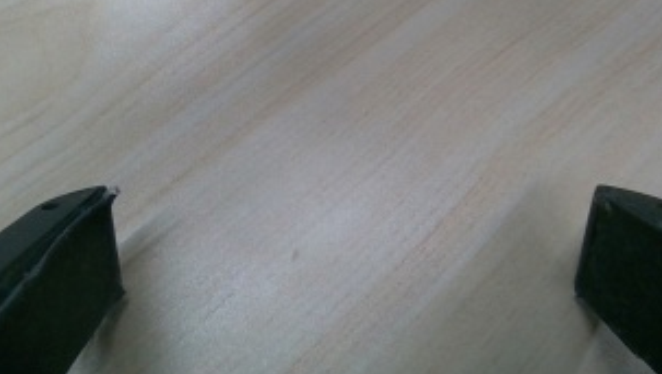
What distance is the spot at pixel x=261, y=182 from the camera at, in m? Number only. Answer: 0.109
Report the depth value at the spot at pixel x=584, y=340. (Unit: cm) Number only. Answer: 9.9
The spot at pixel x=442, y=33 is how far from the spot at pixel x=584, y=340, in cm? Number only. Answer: 8.2
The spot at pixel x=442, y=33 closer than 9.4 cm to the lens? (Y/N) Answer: N
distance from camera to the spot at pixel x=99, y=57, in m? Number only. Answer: 0.120
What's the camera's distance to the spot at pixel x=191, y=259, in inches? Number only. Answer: 3.9
